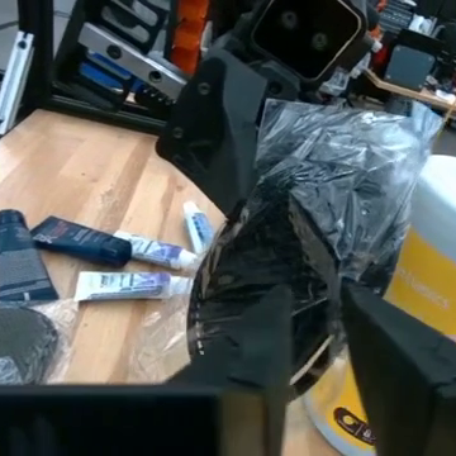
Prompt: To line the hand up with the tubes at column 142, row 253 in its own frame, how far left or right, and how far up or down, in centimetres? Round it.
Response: Shift 14 centimetres left and 11 centimetres down.

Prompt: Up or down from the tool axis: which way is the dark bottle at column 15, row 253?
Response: Move down.

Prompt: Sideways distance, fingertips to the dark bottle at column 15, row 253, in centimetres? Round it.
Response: Should be 24 centimetres left.

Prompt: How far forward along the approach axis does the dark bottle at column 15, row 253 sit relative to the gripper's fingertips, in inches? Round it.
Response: It's 9 inches.

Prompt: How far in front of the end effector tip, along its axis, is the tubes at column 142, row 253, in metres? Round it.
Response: About 0.28 metres, forward only.

